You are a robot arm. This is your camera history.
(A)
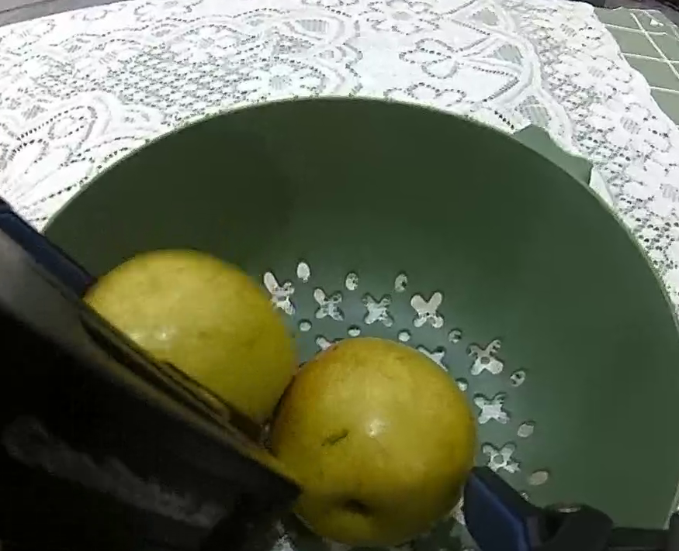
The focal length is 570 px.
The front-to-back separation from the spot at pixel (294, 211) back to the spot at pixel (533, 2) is 23.1 centimetres.
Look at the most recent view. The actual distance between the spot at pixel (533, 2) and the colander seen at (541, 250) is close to 37.0 centimetres.
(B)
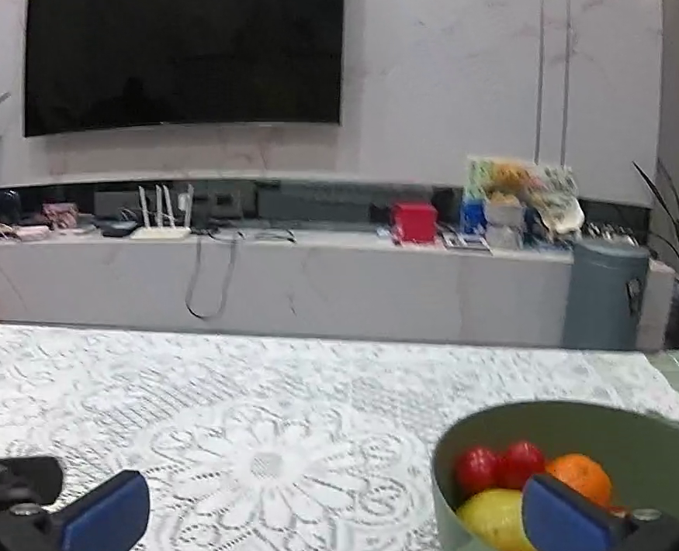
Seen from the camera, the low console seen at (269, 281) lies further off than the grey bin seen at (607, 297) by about 27.6 centimetres.
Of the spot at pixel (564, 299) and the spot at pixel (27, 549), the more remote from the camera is the spot at pixel (564, 299).
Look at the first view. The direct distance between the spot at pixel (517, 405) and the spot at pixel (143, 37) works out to 38.6 centimetres.
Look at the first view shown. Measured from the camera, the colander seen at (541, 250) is 19.6 centimetres away.
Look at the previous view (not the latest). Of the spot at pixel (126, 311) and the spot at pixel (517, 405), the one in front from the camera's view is the spot at pixel (126, 311).
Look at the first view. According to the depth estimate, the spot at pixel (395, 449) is 13.7 centimetres from the camera.
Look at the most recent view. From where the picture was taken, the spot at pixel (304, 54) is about 186.0 centimetres away.
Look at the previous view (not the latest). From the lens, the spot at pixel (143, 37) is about 41.5 centimetres away.
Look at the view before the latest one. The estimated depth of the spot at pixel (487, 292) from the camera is 22.1 centimetres.
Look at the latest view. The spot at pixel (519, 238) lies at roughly 193.8 centimetres from the camera.
